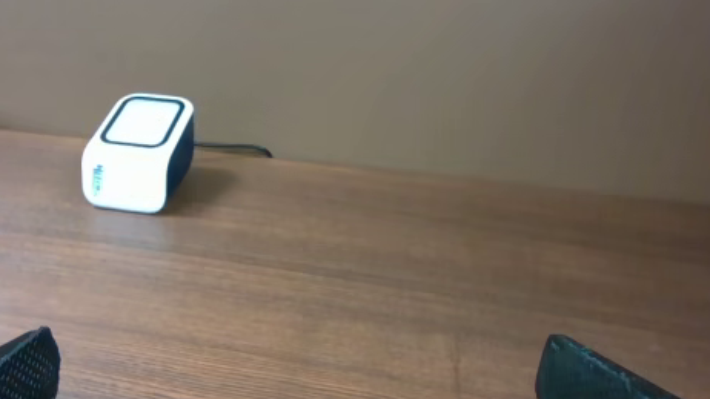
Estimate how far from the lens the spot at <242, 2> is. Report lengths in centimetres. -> 55.1 centimeters, roughly.
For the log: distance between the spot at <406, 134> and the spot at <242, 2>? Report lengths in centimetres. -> approx 25.1 centimeters
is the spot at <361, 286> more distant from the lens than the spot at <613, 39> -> no
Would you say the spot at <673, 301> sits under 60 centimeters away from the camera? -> yes
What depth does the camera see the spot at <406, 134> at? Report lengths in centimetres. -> Its depth is about 62.1 centimeters.
